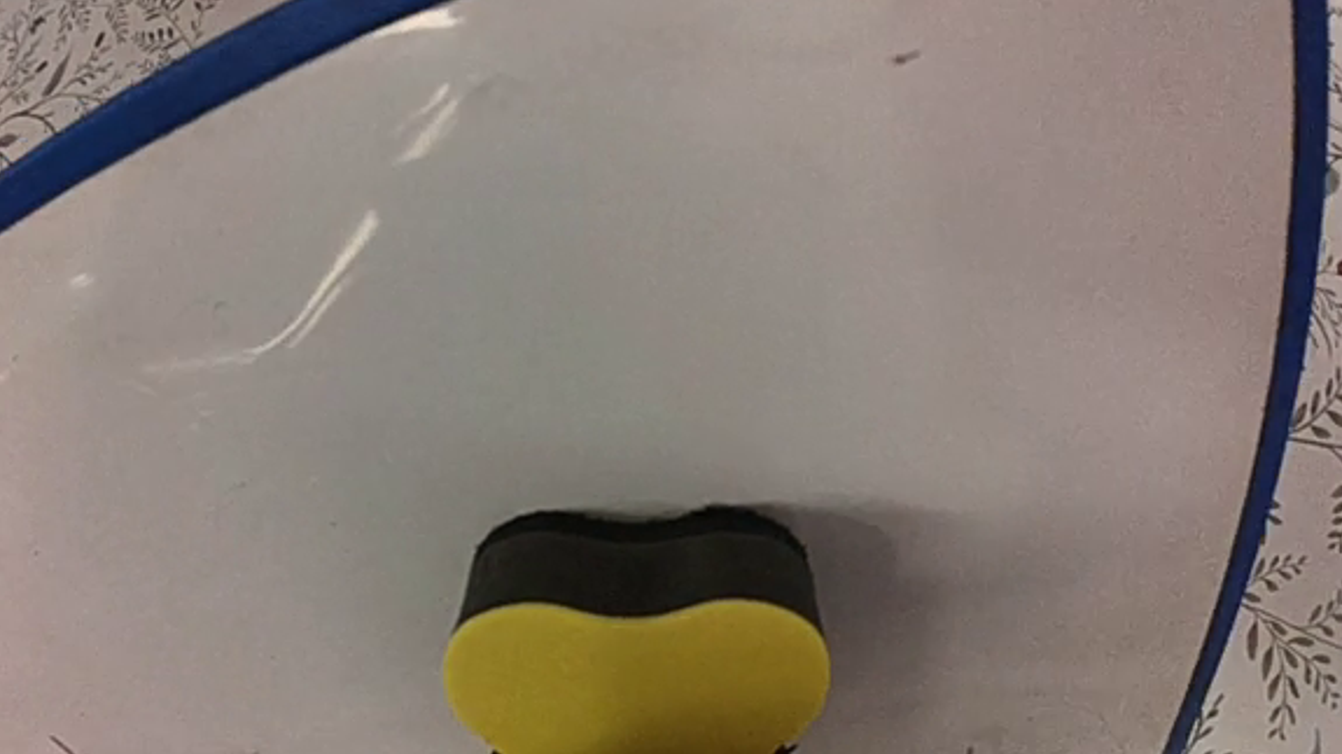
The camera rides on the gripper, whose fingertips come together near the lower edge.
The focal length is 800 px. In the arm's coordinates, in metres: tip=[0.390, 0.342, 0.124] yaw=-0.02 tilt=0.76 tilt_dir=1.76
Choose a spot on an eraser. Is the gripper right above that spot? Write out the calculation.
Eraser: at (638, 666)
Going straight down, the gripper lands at: (640, 752)
Error right in the picture ≈ 0.005 m
Error up in the picture ≈ 0.015 m
Picture right, in the arm's axes = (cos(yaw), sin(yaw)) = (cos(-0.02), sin(-0.02)) = (1.000, -0.020)
Picture up, in the arm's axes = (-sin(yaw), cos(yaw)) = (0.020, 1.000)
Move = error right × picture right + error up × picture up = 0.005 × (1.000, -0.020) + 0.015 × (0.020, 1.000) = (0.005, 0.015) m
Target = tip + move = (0.390, 0.342) + (0.005, 0.015) = (0.395, 0.357) m
Length of the move = √(0.005² + 0.015²) = 0.016 m
Lined up (within 0.02 m)? 0.016 < 0.02, so yes
